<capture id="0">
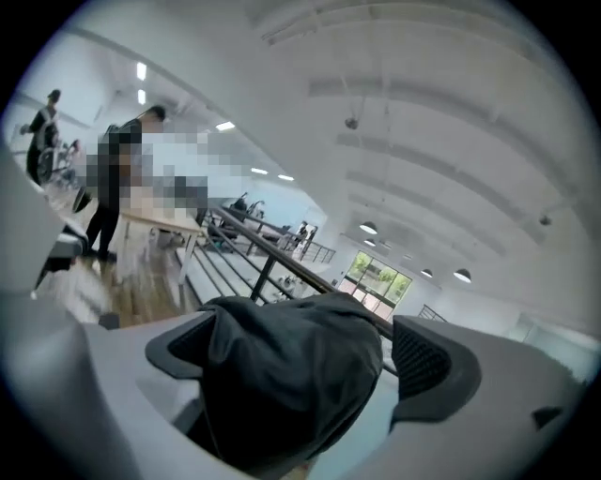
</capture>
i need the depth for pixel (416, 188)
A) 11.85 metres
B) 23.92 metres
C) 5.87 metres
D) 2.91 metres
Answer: D
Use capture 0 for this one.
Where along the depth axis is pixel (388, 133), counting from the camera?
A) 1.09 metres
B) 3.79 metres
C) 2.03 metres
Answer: C
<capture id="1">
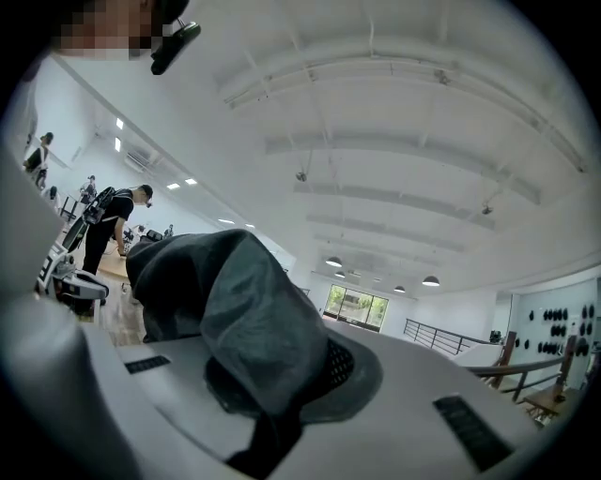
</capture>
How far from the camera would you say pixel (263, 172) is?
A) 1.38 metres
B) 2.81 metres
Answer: B
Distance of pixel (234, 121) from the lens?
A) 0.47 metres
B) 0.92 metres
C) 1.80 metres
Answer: C
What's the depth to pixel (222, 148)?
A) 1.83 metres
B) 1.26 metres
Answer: A
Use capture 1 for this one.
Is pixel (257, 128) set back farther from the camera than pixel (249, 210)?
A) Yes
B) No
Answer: B
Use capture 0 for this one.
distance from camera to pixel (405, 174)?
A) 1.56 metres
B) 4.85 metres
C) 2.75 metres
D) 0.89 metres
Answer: C
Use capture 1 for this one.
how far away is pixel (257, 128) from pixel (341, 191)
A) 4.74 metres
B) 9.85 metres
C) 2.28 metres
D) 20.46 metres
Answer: C
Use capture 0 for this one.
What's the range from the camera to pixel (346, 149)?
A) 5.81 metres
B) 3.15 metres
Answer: B
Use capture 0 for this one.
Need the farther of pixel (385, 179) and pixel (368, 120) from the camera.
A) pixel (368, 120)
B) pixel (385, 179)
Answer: B
